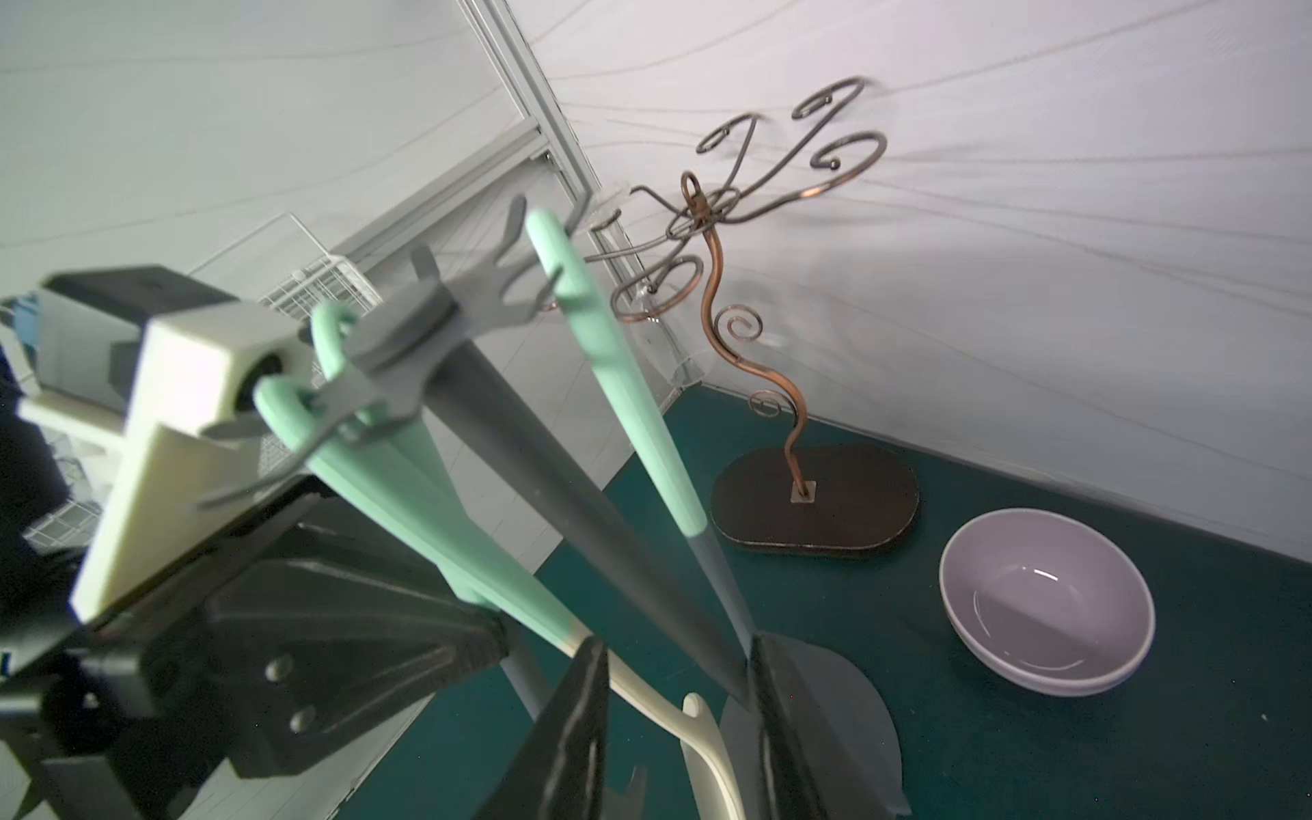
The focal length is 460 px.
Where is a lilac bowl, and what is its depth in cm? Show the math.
Location: (1045, 593)
Edges: (1003, 676), (1088, 527)
Apparent size = sqrt((1088 - 1003)**2 + (676 - 527)**2) = 172 px
Real size ~ 12.5 cm
Depth = focal length * real size / apparent size = 460 * 12.5 / 172 = 33.4 cm
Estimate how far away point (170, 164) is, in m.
0.366
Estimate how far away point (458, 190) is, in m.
0.488
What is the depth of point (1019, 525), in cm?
35.3
